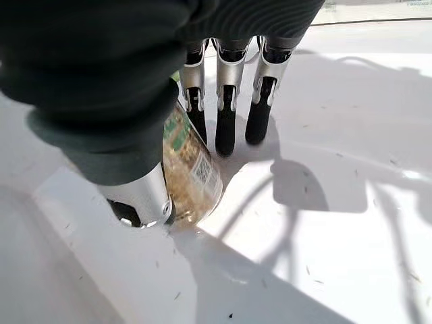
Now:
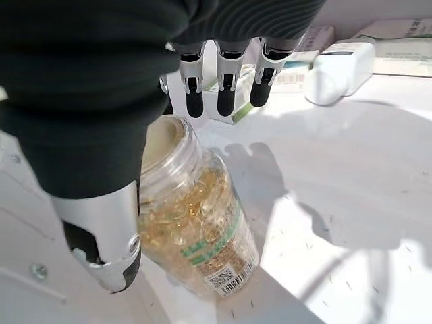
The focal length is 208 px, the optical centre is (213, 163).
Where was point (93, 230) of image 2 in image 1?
on the gripper
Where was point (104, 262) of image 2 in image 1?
on the gripper
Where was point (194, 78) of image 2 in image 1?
on the gripper
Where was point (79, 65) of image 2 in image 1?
on the gripper
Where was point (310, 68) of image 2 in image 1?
hidden
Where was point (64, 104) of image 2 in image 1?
on the gripper
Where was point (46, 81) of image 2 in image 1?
on the gripper
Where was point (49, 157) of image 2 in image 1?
on the gripper
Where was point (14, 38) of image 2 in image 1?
on the gripper
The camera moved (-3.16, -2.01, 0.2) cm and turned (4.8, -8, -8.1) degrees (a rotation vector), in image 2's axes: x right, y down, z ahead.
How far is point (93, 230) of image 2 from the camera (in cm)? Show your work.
Same point in image 1: it moves with the camera, so can't triangulate
Estimated depth ≈ 6.0 cm
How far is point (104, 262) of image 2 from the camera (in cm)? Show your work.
Same point in image 1: it moves with the camera, so can't triangulate
Estimated depth ≈ 6.8 cm
